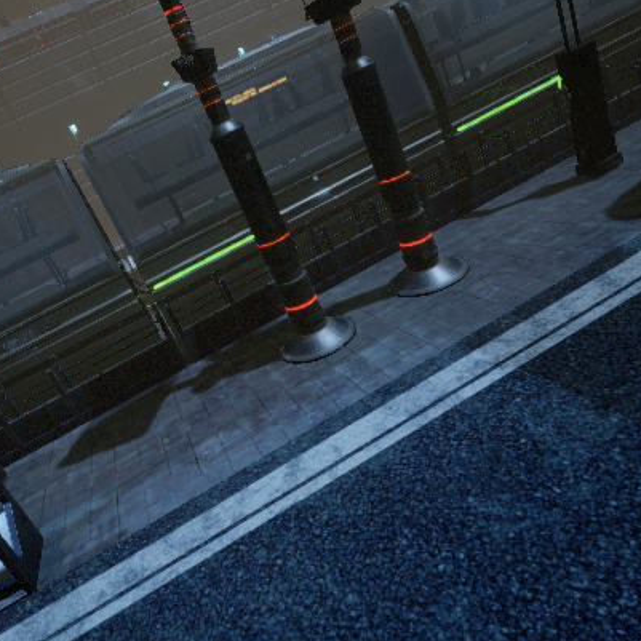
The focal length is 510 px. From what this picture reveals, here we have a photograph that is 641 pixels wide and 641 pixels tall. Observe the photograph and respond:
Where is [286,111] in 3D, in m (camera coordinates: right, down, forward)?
(-0.91, -5.34, 12.81)

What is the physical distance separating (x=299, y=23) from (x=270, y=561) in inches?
1439

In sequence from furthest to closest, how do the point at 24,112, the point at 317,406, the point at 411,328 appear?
the point at 24,112 → the point at 411,328 → the point at 317,406

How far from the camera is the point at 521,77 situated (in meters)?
13.4

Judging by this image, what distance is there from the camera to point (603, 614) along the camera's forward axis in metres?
4.02

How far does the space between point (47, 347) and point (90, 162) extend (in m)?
24.6

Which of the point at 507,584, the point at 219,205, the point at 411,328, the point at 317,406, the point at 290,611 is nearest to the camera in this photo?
the point at 507,584

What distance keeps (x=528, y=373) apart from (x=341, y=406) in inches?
92.1

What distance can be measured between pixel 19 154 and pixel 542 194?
30102mm

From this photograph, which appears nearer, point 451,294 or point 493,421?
point 493,421

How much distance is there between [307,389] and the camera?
26.0 feet

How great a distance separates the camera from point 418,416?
21.4 feet

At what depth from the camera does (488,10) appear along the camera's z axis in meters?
13.4

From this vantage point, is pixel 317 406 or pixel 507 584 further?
pixel 317 406

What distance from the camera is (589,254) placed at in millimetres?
8474

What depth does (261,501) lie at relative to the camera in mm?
6122

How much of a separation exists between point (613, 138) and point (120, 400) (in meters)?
11.0

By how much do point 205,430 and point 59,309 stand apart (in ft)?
15.8

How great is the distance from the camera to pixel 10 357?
1001 cm

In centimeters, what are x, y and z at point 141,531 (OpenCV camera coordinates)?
(-229, 267, 635)

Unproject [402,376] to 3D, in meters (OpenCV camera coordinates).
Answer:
(1.07, 0.76, 7.36)

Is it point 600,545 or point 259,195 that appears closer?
point 600,545

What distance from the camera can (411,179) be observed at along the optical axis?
350 inches
